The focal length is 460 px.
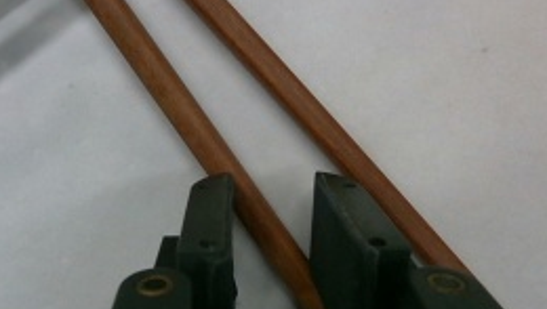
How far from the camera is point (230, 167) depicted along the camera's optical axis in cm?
11.1

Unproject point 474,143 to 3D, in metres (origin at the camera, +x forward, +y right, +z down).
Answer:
(0.117, 0.049, -0.002)

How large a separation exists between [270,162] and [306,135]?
0.037 ft

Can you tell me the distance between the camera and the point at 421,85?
0.118 m

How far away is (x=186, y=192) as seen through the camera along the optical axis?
0.365 feet

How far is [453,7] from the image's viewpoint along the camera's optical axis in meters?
0.121

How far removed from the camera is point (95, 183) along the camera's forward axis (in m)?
0.110

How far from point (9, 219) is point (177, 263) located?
0.063 meters

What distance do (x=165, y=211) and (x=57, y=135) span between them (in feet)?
0.110

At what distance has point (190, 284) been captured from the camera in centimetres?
6.6

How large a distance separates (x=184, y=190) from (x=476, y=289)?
6.8 cm

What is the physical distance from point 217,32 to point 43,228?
65 mm

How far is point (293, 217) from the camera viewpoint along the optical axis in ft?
0.368

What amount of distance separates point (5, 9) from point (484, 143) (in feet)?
0.413

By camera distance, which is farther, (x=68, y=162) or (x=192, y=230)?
(x=68, y=162)

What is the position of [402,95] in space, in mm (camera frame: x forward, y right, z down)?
(118, 32, -14)

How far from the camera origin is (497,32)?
0.397 ft

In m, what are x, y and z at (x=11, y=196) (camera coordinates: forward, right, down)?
(0.108, -0.066, 0.010)

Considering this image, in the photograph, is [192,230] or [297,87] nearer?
[192,230]

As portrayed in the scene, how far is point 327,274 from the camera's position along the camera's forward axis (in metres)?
0.084

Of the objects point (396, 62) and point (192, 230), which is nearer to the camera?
point (192, 230)
